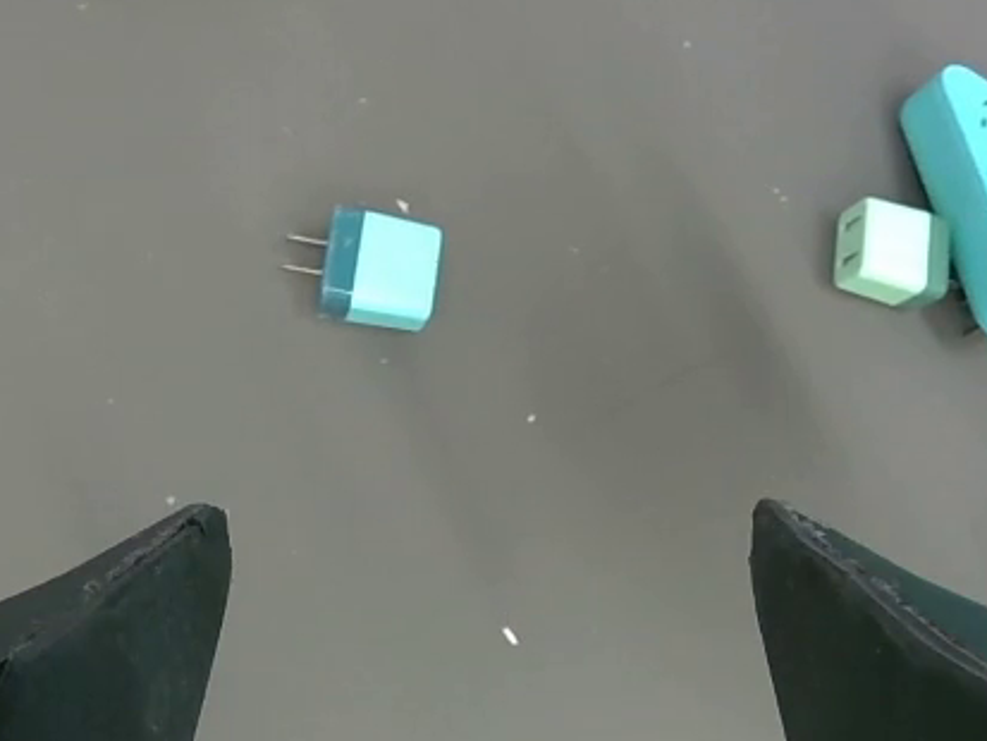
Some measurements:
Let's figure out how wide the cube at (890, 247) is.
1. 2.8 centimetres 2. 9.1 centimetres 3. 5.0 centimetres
3
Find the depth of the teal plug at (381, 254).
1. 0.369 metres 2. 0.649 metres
1
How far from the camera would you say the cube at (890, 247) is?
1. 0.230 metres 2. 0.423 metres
2
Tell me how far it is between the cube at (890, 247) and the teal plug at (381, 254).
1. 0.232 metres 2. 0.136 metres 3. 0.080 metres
1
